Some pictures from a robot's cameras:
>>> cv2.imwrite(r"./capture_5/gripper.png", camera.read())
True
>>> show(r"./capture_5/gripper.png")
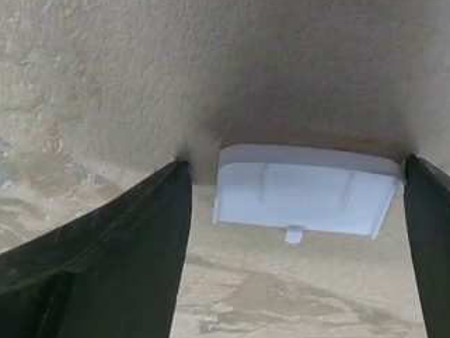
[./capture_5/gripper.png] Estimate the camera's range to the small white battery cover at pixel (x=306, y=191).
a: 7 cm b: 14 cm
b
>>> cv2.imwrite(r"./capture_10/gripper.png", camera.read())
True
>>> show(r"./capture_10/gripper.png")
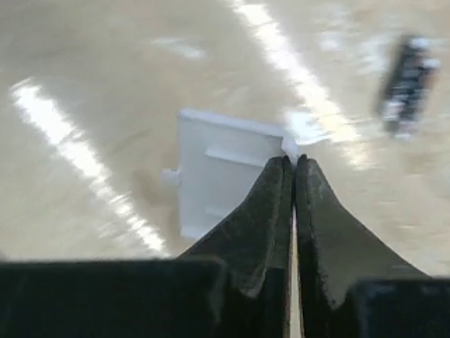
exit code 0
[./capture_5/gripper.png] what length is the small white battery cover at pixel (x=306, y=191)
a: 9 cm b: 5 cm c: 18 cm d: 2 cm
b
